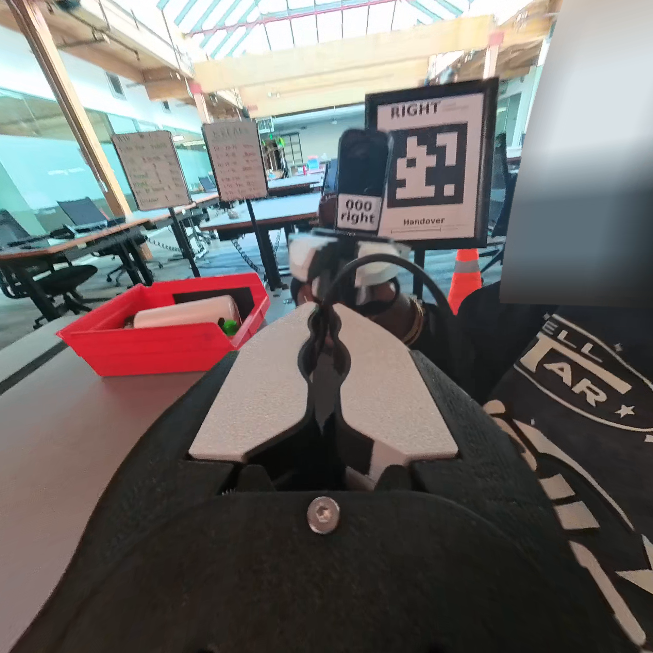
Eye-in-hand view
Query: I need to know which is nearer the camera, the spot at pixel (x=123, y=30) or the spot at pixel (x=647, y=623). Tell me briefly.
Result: Looks like the spot at pixel (x=647, y=623).
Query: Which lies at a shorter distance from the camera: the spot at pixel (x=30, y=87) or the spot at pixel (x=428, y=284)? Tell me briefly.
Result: Closer: the spot at pixel (x=428, y=284)
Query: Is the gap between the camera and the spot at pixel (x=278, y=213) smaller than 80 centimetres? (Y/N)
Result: N
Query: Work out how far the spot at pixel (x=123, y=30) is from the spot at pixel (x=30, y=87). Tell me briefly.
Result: Around 165 centimetres.
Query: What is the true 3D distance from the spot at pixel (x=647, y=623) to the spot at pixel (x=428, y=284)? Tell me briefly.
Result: I'd say 23 centimetres.
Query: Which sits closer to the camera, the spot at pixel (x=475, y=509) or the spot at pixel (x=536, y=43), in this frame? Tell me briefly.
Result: It's the spot at pixel (x=475, y=509).
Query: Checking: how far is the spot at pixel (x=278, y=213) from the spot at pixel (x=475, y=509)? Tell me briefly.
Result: Roughly 200 centimetres.
